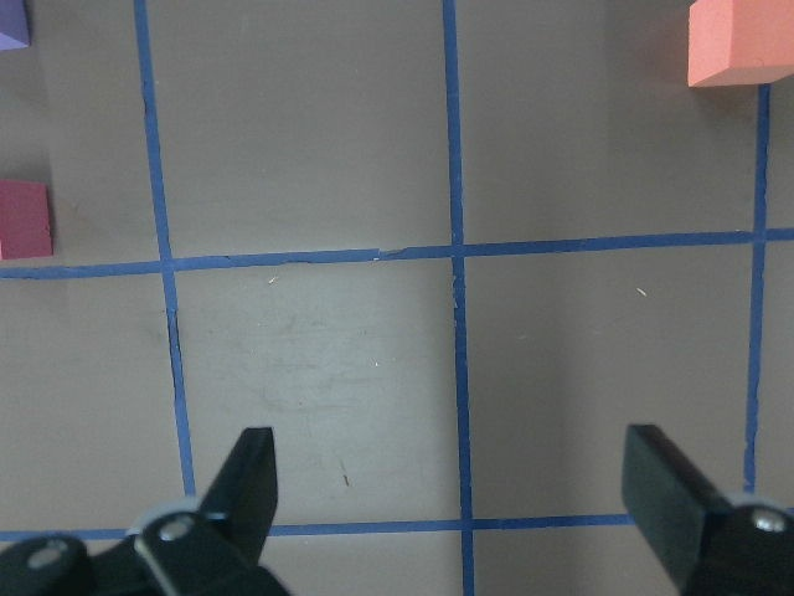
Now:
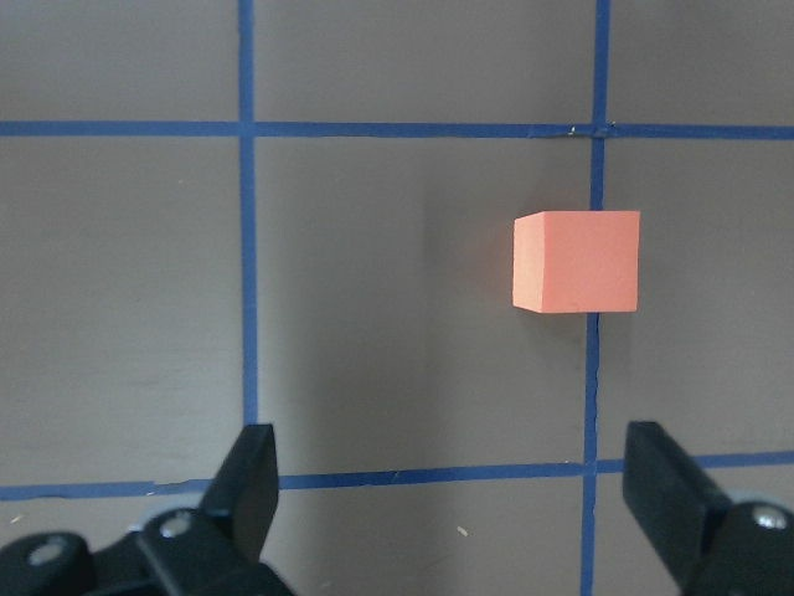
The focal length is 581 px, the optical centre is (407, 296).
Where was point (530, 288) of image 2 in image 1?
[713, 53]
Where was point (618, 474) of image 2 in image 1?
[786, 242]
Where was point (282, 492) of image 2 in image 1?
[481, 257]
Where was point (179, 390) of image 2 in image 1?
[398, 171]
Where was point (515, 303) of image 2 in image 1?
[691, 83]
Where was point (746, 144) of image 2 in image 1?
out of view
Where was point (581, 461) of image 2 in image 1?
[751, 229]
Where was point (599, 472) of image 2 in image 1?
[768, 240]
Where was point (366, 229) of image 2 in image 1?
[556, 21]
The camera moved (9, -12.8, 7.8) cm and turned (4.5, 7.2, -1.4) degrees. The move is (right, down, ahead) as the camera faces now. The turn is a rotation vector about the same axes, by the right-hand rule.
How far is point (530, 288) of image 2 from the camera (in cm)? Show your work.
Same point in image 1: (713, 53)
Lens distortion: small
Without the rotation = (713, 53) rotated by (-4.5, -7.2, 1.4) degrees = (623, 123)
Disparity in y = 123 − 288 = -165 px
Pixels from centre = 123 − 296 = -173 px
Depth = (focal length × move down − pixels from centre × move ahead) / disparity = (581 × (-12.8) − (-173) × 7.8) / (-165) = (-7436.8 − (-1349.4)) / (-165) = -6087.4 / (-165) = 36.9 cm
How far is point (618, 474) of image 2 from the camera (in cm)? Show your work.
Same point in image 1: (786, 242)
Lens distortion: small
Without the rotation = (786, 242) rotated by (-4.5, -7.2, 1.4) degrees = (689, 298)
Disparity in y = 298 − 474 = -176 px
Pixels from centre = 298 − 296 = 2 px
Depth = (focal length × move down − pixels from centre × move ahead) / disparity = (581 × (-12.8) − 2 × 7.8) / (-176) = (-7436.8 − 15.6) / (-176) = -7452.4 / (-176) = 42.3 cm
